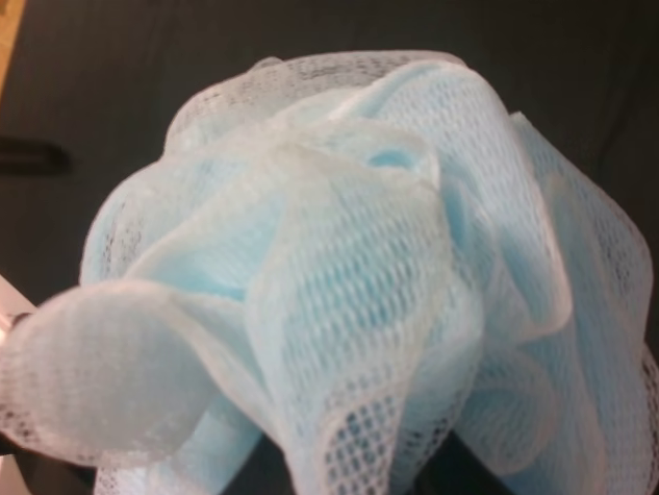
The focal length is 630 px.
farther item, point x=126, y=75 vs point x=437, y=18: point x=126, y=75
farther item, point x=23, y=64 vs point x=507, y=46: point x=23, y=64
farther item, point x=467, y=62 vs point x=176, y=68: point x=176, y=68
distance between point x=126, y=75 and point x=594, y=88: 16 inches
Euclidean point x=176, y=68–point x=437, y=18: 9 inches
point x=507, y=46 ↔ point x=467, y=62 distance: 1 inch
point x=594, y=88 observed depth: 14 inches
